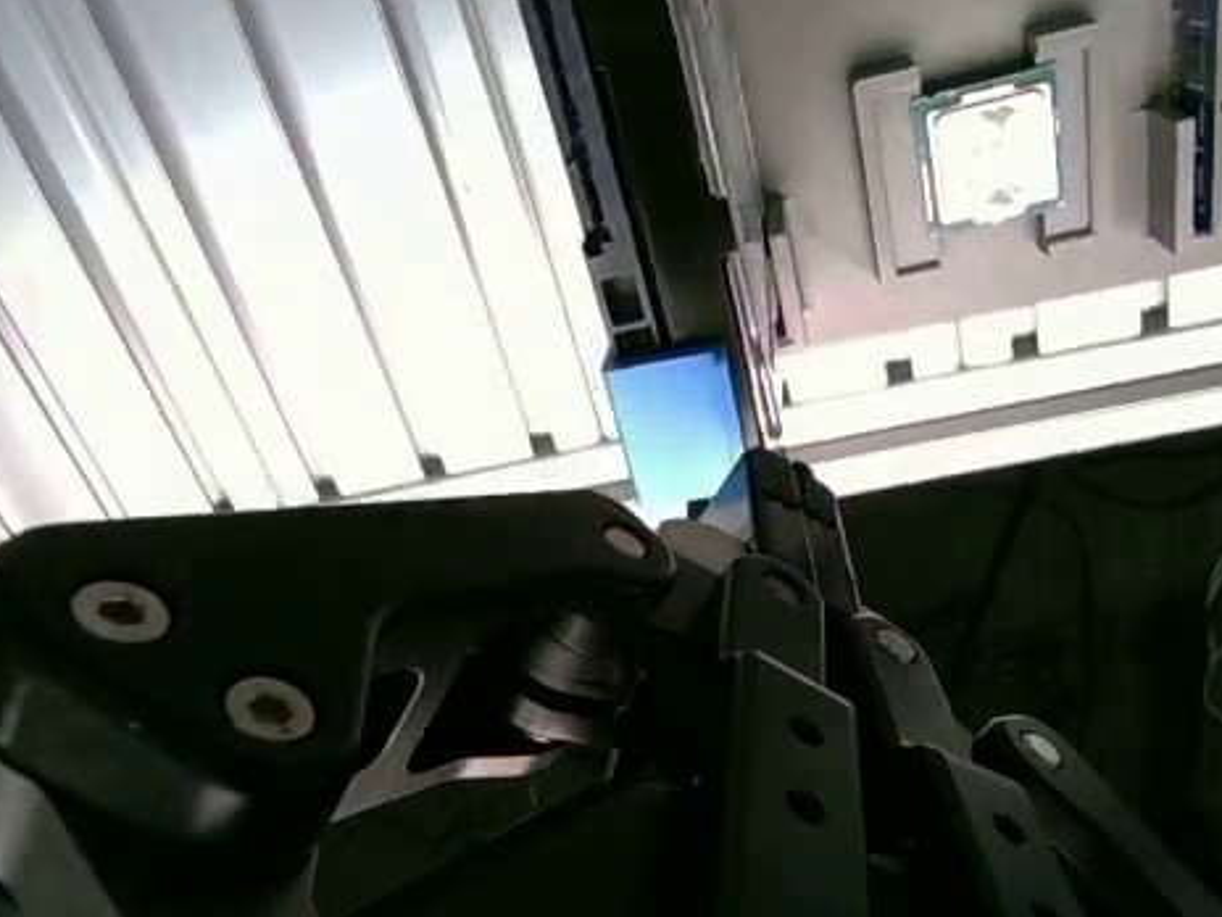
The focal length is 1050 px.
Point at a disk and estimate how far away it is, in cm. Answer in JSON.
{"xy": [675, 430], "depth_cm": 17.4}
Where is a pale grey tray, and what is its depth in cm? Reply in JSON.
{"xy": [817, 77], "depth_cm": 28.0}
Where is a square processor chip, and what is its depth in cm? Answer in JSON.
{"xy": [994, 154], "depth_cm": 27.9}
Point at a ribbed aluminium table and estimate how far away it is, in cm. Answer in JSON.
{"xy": [254, 233], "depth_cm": 31.5}
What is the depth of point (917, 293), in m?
0.311
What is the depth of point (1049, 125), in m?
0.274
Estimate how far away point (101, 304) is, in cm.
32.8
